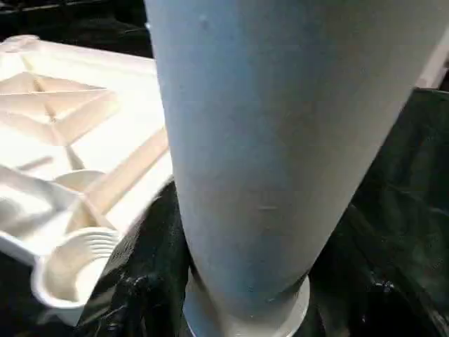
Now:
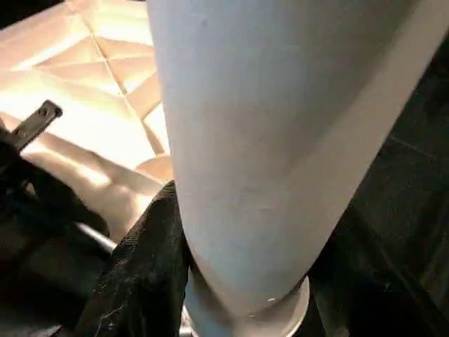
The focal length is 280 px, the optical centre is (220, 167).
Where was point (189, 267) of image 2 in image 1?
on the gripper
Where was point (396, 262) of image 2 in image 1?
on the gripper
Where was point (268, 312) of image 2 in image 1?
on the gripper
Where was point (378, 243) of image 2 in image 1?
on the gripper
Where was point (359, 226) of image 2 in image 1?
on the gripper
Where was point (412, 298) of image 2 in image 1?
on the gripper
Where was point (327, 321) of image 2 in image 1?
on the gripper
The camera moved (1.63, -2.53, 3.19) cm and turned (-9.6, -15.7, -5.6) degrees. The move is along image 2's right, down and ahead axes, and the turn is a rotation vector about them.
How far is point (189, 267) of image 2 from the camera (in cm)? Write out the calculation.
In image 1: it moves with the camera, so can't triangulate
Estimated depth ≈ 8.6 cm
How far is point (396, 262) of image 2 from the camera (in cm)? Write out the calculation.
In image 1: it moves with the camera, so can't triangulate
Estimated depth ≈ 6.5 cm
